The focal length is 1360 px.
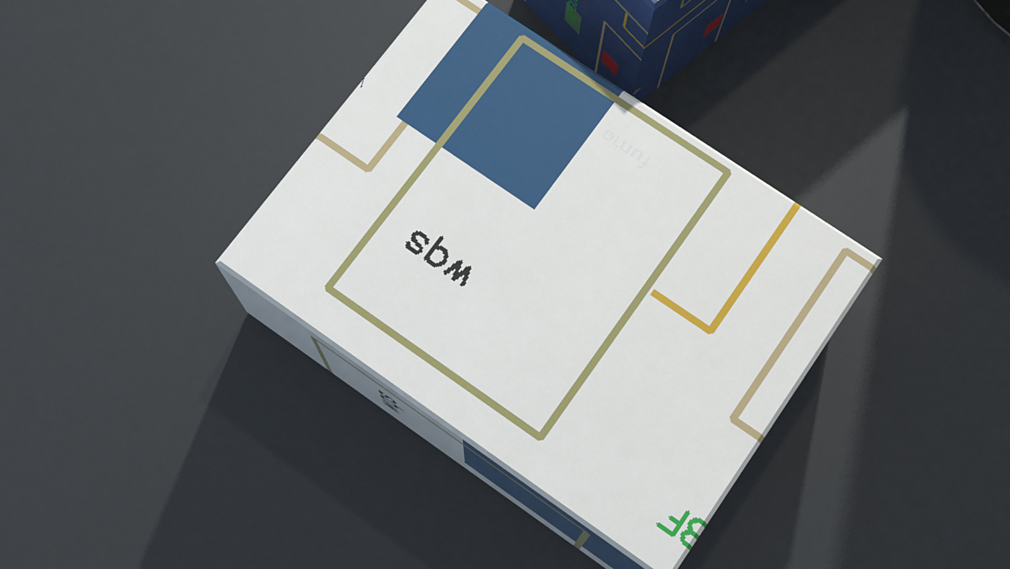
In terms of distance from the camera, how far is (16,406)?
0.284 meters

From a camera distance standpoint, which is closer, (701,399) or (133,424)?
(701,399)

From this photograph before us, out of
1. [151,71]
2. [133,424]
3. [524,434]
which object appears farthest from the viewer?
[151,71]

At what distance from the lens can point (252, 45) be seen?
1.009ft

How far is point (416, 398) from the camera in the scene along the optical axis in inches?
9.77

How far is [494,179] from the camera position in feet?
0.853

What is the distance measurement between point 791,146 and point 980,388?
0.066 metres

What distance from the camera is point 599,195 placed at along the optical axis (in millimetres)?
259

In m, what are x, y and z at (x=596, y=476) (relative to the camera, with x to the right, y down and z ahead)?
(0.016, 0.034, 0.245)

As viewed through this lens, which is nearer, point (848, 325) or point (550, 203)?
point (550, 203)

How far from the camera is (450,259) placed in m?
0.255

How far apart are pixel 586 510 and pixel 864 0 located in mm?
143

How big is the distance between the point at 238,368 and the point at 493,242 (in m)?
0.067

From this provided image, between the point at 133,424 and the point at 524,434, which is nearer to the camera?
the point at 524,434

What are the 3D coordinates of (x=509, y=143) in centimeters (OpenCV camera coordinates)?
(0.1, -2.7, 26.2)

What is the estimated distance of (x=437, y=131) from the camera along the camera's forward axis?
0.861 feet

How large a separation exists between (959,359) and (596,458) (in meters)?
0.093

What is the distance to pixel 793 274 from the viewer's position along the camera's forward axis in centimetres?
25.6

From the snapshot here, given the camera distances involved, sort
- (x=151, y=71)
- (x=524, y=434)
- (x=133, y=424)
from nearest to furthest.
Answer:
(x=524, y=434) → (x=133, y=424) → (x=151, y=71)

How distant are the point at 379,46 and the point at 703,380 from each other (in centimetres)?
11.2

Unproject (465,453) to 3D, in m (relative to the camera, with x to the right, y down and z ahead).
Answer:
(-0.008, 0.032, 0.262)

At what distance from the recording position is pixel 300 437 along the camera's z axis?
0.283 meters

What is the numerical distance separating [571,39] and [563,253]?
0.067 meters
